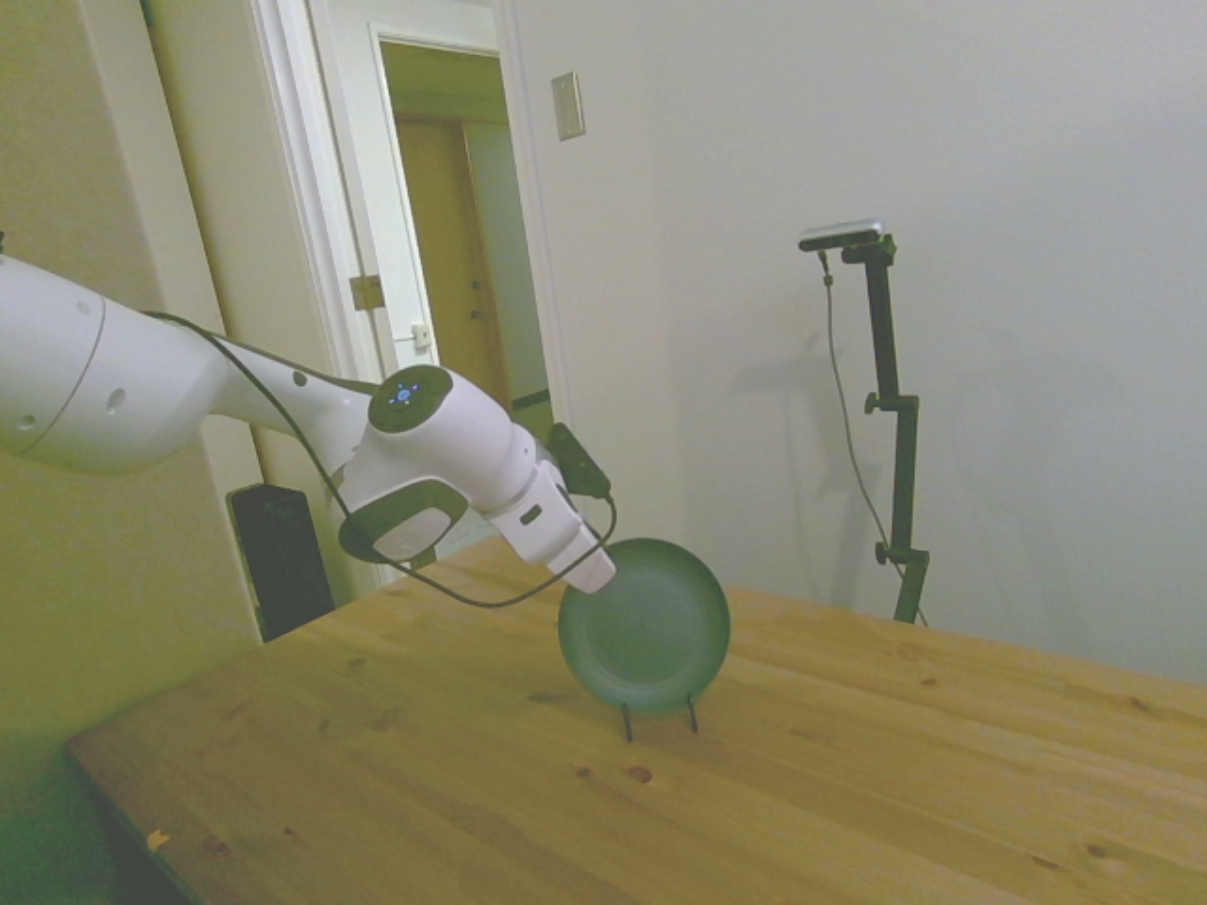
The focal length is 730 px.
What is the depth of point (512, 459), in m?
0.63
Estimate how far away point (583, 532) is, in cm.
66.3
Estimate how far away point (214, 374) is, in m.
0.50
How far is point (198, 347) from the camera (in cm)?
50.4
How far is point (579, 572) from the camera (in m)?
0.68
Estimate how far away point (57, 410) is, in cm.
41.4
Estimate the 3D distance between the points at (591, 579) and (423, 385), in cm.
24.2
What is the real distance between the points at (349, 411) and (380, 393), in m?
0.08
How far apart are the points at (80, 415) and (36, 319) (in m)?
0.06
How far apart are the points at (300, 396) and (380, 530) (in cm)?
13.9
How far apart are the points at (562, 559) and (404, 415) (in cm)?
19.7
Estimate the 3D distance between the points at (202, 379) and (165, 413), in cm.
3.7
